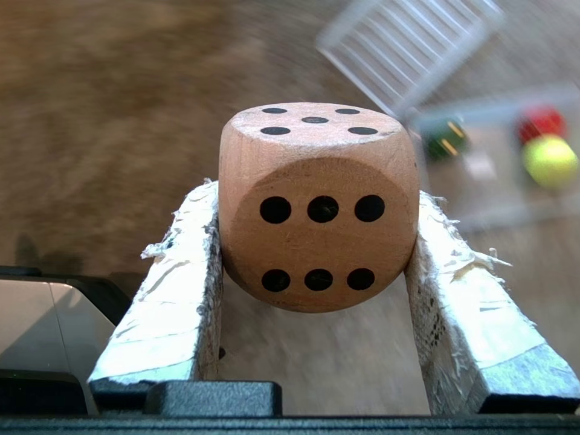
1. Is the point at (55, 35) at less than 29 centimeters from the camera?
no
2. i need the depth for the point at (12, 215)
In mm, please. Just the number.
651
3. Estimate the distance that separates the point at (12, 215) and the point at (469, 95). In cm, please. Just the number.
81.5
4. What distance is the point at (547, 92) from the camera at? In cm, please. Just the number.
68.6
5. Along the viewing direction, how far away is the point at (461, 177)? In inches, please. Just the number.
26.4
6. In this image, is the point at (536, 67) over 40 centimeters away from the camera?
yes
